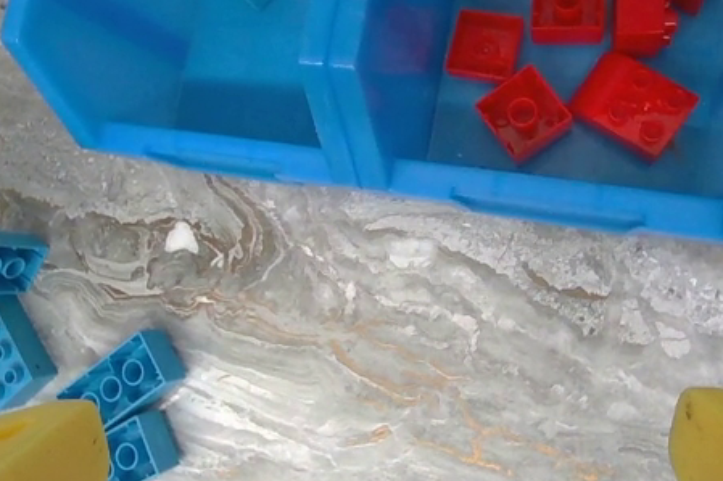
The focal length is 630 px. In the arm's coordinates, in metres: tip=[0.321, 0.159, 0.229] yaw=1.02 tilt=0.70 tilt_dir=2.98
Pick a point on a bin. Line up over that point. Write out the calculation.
Bin: at (572, 203)
Where the gripper would land: (523, 347)
Offset right in the image ≈ 0.027 m
Offset up in the image ≈ 0.057 m
Image right, in the arm's axes = (cos(yaw), sin(yaw)) = (cos(1.02), sin(1.02)) = (0.523, 0.852)
Image up, in the arm's axes = (-sin(yaw), cos(yaw)) = (-0.852, 0.523)
Move = offset right · image right + offset up · image up = 0.027 · (0.523, 0.852) + 0.057 · (-0.852, 0.523) = (-0.034, 0.053) m
Target = tip + move = (0.321, 0.159) + (-0.034, 0.053) = (0.287, 0.212) m
Distance to move = √((-0.034)² + 0.053²) = 0.063 m
Lined up before moving (within 0.02 m)? 0.063 ≥ 0.02, so no
